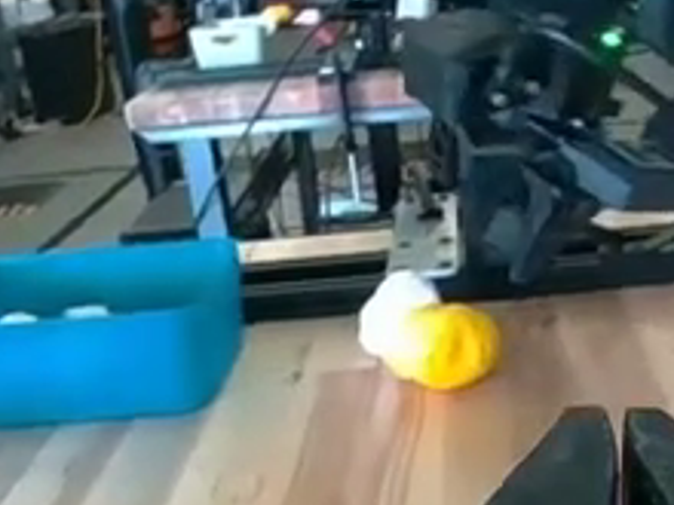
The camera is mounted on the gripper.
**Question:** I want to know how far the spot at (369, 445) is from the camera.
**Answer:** ~51.3 centimetres

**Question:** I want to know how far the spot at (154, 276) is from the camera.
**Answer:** ~66.7 centimetres

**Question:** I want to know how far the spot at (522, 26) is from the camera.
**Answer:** ~44.0 centimetres

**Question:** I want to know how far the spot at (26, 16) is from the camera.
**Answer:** ~472.4 centimetres

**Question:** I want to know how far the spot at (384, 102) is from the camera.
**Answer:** ~167.4 centimetres

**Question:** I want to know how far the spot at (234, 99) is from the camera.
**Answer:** ~173.5 centimetres

